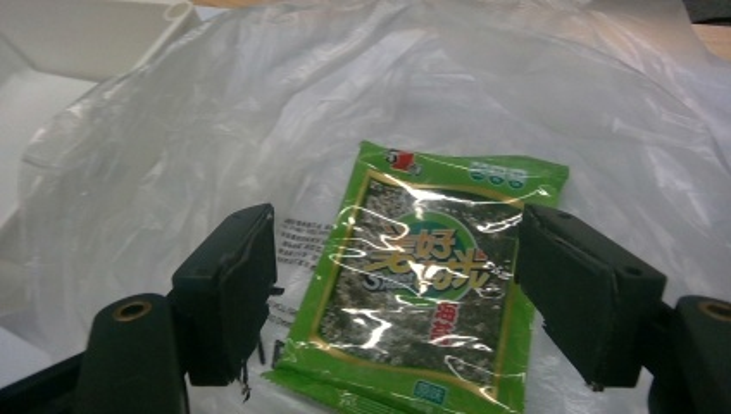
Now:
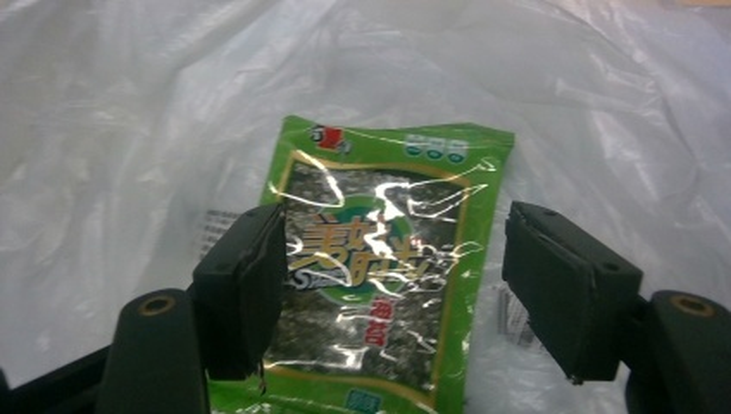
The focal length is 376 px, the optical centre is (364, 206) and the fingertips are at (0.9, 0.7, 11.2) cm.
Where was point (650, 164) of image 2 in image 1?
[701, 194]
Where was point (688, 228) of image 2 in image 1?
out of view
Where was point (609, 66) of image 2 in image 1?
[662, 109]
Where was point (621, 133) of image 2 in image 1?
[673, 166]
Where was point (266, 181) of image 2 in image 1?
[342, 195]
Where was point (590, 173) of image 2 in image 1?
[642, 202]
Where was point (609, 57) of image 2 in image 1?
[662, 102]
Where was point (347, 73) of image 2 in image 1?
[414, 108]
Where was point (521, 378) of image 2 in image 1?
[575, 387]
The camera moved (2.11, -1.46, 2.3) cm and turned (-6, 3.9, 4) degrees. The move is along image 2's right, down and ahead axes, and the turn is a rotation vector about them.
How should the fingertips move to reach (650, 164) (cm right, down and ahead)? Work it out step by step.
Match in image 1: (701, 194)
Lens distortion: small
With the camera's turn undone = (701, 194) rotated by (6, -3.9, -4) degrees = (658, 134)
Parallax in y = 134 - 164 = -30 px
Pixels from centre = 134 - 206 = -72 px
Depth = (focal length × move down - pixels from centre × move ahead) / parallax = (376 × (-1.46) - (-72) × 2.3) / (-30) = (-548.96 - (-165.6)) / (-30) = -383.36 / (-30) = 12.8 cm
Right of the camera = (x - centre x) × depth / focal length = (650 - 364) × 12.8 / 376 = 9.7 cm
Down from the camera = (y - centre y) × depth / focal length = (164 - 206) × 12.8 / 376 = -1.4 cm
Offset = (right, down, depth) - fingertips = (9.7, -1.4, 12.8) - (0.9, 0.7, 11.2) = (8.8, -2.1, 1.6) cm
Between the fingers? no
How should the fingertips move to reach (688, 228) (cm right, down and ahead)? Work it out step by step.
Match in image 1: out of view, so can't triangulate
Depth by eye ≈ 13.7 cm
Right of the camera = (x - centre x) × depth / focal length = (688 - 364) × 13.7 / 376 = 11.8 cm
Down from the camera = (y - centre y) × depth / focal length = (228 - 206) × 13.7 / 376 = 0.8 cm
Offset = (right, down, depth) - fingertips = (11.8, 0.8, 13.7) - (0.9, 0.7, 11.2) = (10.9, 0.1, 2.5) cm
Between the fingers? no
